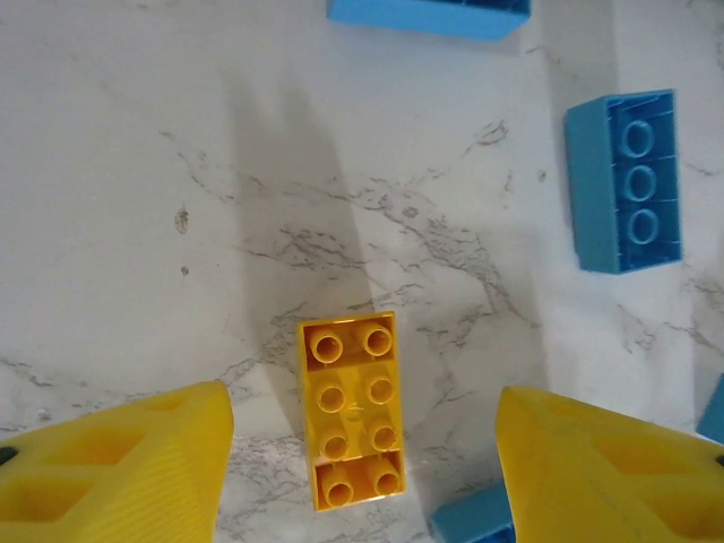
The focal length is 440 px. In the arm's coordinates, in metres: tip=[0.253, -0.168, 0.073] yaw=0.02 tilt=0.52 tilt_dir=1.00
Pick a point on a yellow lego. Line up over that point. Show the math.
Yellow lego: at (347, 355)
Where the gripper would land: (324, 354)
Error right in the picture ≈ 0.009 m
Error up in the picture ≈ -0.002 m
Picture right, in the arm's axes = (cos(yaw), sin(yaw)) = (cos(0.02), sin(0.02)) = (1.000, 0.020)
Picture up, in the arm's axes = (-sin(yaw), cos(yaw)) = (-0.020, 1.000)
Move = error right × picture right + error up × picture up = 0.009 × (1.000, 0.020) + (-0.002) × (-0.020, 1.000) = (0.009, -0.002) m
New position = tip + move = (0.253, -0.168) + (0.009, -0.002) = (0.262, -0.170) m
Distance to move = √(0.009² + (-0.002)²) = 0.009 m
Lined up to begin with (within 0.02 m)? 0.009 < 0.02, so yes
